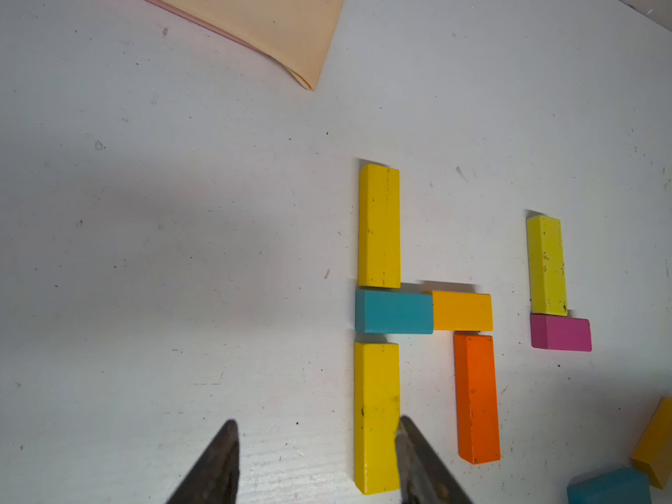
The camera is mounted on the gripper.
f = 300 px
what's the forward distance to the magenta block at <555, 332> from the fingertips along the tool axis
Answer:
About 15.4 centimeters along the axis.
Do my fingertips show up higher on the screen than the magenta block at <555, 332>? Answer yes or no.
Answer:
No.
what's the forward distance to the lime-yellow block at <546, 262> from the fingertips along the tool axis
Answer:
About 19.1 centimeters along the axis.
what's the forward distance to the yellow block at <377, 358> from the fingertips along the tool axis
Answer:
About 9.8 centimeters along the axis.
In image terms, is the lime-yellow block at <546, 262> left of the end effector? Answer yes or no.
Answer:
No
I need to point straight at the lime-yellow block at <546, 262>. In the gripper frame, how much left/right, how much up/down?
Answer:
Go 22.0 centimeters to the right and 4.0 centimeters down.
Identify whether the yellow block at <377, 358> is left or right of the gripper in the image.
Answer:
That's right.
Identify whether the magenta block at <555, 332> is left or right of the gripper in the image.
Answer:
Right, judging by the image.
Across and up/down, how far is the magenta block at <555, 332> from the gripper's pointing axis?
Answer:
The alignment correction needed for the magenta block at <555, 332> in the gripper's own frame is 21.9 centimeters to the right and 8.8 centimeters down.
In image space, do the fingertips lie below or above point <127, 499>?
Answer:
The fingertips appear above point <127, 499> in the photo.
